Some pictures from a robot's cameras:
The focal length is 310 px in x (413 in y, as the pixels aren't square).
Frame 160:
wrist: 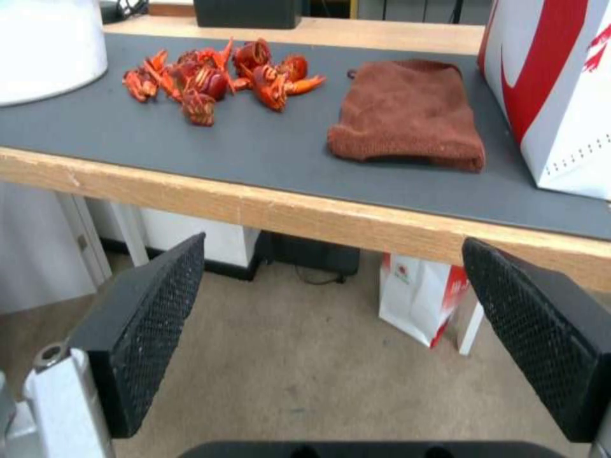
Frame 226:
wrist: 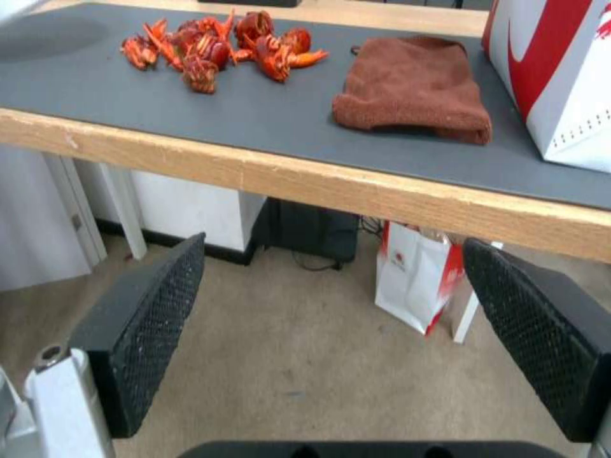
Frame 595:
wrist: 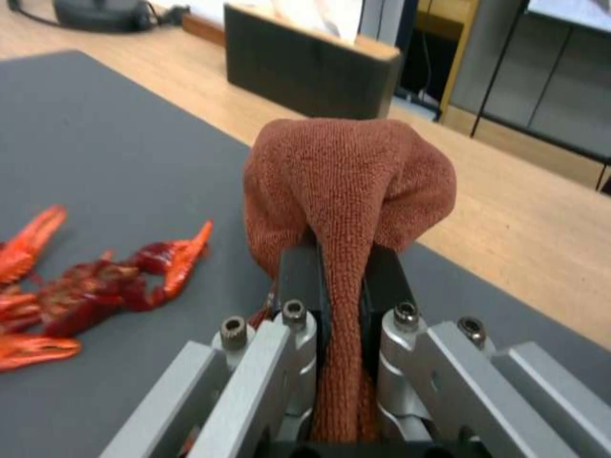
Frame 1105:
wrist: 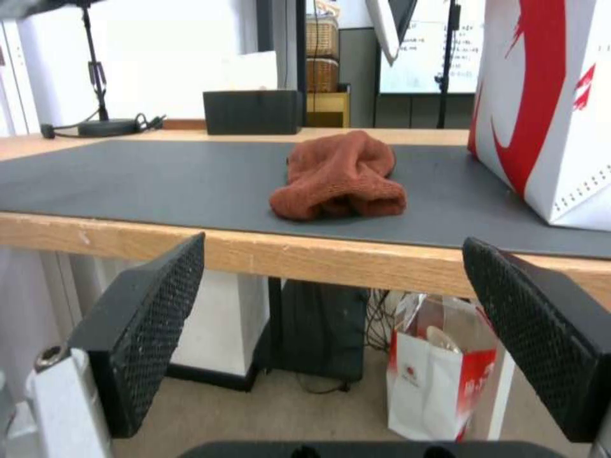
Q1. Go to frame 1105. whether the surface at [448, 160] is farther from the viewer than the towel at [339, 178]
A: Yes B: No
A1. A

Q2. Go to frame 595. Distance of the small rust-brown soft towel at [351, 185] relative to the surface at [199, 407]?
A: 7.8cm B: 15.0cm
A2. A

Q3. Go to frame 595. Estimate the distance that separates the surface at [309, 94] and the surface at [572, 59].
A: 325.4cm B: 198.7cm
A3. B

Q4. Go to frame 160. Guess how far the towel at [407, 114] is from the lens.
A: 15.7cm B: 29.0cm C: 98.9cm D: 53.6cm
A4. B

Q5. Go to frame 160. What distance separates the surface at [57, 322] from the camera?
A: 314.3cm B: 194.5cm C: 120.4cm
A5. C

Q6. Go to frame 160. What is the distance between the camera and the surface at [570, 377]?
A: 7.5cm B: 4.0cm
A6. A

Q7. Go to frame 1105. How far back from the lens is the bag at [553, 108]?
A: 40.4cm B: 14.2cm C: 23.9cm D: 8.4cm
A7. C

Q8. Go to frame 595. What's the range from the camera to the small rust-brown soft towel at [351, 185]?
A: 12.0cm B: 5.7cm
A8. A

